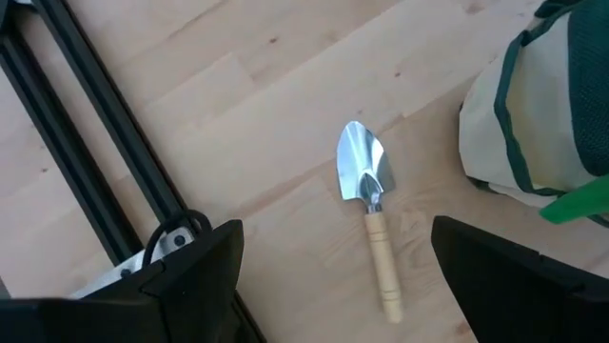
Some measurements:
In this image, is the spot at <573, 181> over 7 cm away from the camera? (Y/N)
Y
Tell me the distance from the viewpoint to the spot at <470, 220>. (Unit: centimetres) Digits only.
27
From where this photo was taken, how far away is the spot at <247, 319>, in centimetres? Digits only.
27
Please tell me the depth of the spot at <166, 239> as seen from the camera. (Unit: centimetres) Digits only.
26
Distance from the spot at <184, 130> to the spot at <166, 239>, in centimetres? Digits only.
10
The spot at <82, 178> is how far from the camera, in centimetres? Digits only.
27
